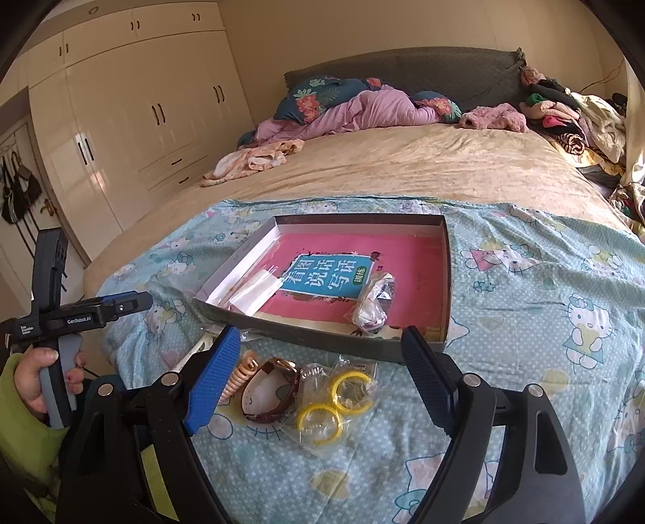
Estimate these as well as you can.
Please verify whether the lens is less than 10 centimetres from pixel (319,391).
Nope
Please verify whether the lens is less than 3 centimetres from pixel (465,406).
Nope
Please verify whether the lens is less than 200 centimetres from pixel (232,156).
Yep
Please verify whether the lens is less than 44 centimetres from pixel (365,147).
Nope
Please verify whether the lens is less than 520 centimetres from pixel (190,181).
Yep
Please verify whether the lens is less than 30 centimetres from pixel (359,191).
Nope
